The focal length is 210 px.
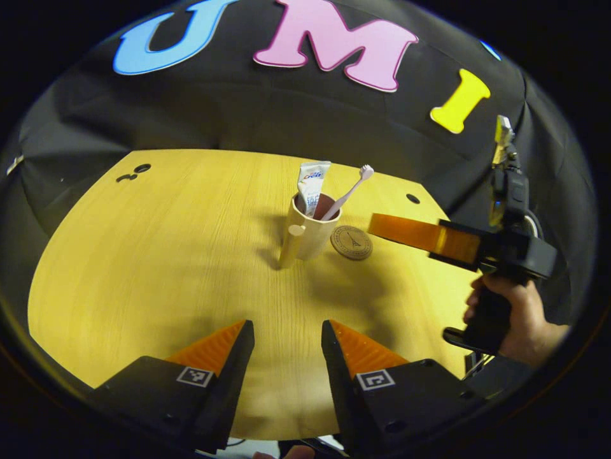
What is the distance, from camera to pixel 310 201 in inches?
10.90

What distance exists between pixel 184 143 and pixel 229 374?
653 mm

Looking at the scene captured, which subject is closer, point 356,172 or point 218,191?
point 218,191

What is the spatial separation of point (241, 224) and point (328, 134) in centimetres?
37.9

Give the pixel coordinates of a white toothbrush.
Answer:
(354, 187)

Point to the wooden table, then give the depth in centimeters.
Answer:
[153, 267], 24.3 centimeters

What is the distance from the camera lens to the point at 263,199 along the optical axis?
42.3cm

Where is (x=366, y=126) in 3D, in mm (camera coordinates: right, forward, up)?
(175, 489, 328)

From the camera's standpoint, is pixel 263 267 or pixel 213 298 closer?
pixel 213 298

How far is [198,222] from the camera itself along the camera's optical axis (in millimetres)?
334

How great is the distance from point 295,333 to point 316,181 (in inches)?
9.14

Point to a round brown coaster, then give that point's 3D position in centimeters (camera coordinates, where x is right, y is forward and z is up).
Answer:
[352,242], at (9.0, 38.1, -2.8)

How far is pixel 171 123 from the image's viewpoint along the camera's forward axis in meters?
0.413

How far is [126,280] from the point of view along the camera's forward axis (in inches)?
8.26

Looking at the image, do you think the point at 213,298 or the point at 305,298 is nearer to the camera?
the point at 213,298

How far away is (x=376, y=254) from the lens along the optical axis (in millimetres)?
378

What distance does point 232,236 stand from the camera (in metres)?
0.331

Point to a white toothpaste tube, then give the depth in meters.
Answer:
(310, 183), 0.264 meters

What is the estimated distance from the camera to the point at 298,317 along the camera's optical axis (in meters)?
0.253

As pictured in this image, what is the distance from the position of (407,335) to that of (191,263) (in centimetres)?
36.5

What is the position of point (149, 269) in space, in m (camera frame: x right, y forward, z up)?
(-0.237, 0.238, -0.069)

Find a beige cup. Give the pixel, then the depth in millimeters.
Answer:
(313,234), 281 millimeters
